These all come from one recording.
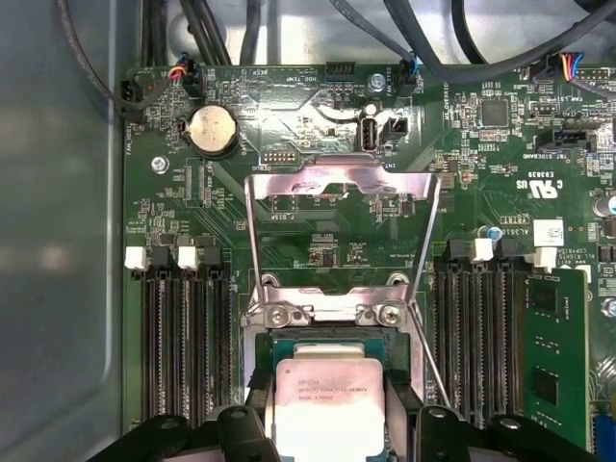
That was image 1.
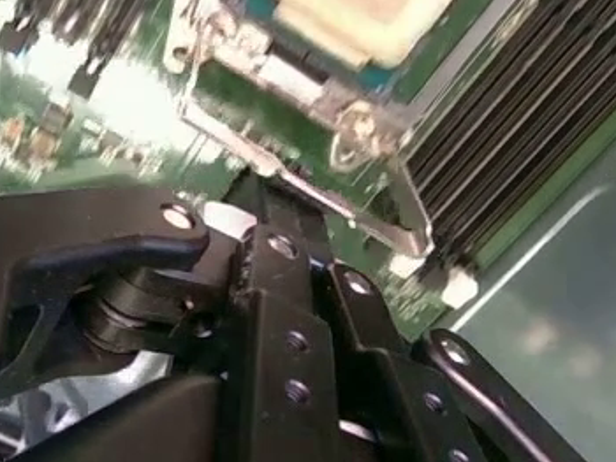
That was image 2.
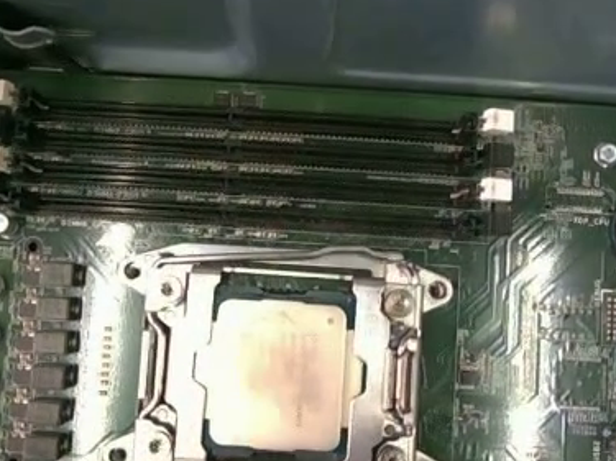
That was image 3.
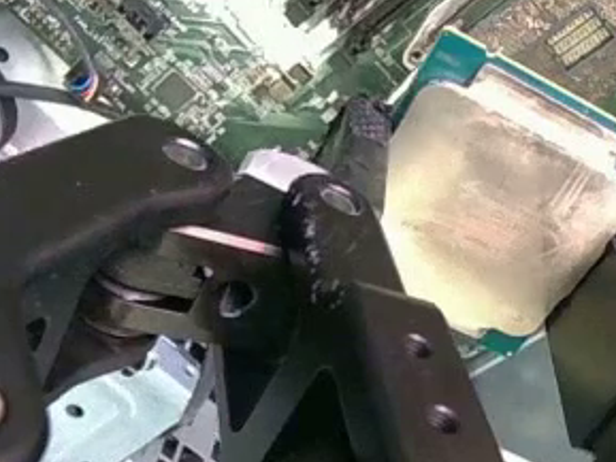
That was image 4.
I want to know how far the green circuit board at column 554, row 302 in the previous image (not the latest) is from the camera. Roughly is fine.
0.20 m
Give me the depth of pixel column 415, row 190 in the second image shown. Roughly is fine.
0.21 m
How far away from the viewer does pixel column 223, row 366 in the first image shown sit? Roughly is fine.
0.16 m
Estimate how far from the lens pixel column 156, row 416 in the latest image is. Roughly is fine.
0.28 m
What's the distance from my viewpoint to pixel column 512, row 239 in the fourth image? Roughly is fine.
0.14 m
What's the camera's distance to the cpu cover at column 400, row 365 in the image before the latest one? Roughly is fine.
0.19 m
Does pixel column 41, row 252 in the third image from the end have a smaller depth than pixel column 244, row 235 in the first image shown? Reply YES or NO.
YES
